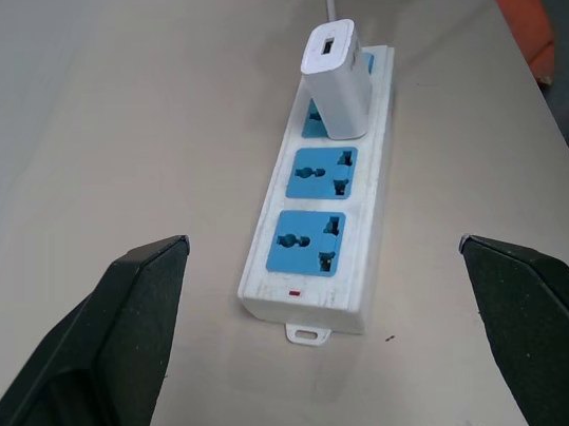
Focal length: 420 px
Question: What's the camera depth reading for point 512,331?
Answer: Point 512,331 has a depth from the camera of 8.2 cm.

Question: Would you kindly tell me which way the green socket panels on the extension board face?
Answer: The panels are blue, not green, and they face upward.

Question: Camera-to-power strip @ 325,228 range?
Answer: The depth of the power strip @ 325,228 is 19.5 cm.

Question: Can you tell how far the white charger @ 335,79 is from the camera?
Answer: The distance from the camera to the white charger @ 335,79 is 19.1 cm.

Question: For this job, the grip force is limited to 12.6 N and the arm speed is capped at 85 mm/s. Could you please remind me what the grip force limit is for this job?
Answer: The grip force limit for this job is 12.6 N.

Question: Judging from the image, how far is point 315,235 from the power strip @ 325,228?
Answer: The 3D distance between point 315,235 and the power strip @ 325,228 comes to 0.6 cm.

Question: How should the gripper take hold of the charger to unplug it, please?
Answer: Grip the charger firmly by the sides of its body and pull it straight out of the socket, without tugging on any cable.

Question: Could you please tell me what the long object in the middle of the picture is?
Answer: It is a white power strip with blue sockets.

